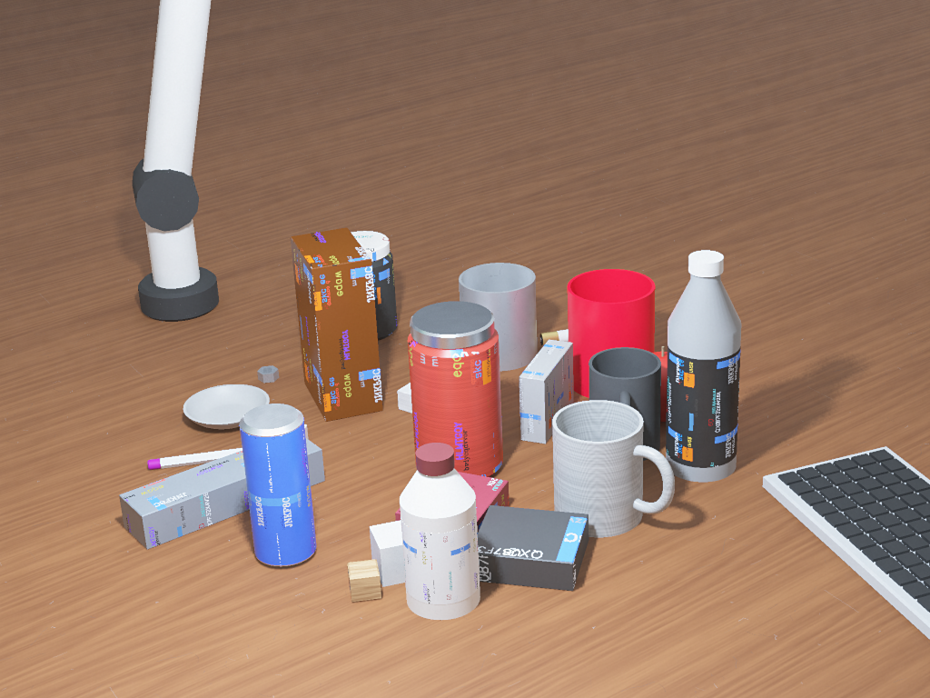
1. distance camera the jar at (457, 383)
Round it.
139 centimeters
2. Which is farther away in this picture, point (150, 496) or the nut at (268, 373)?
The nut at (268, 373)
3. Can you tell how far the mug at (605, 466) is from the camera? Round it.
132 centimeters
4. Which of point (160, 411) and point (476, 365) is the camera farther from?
Point (160, 411)
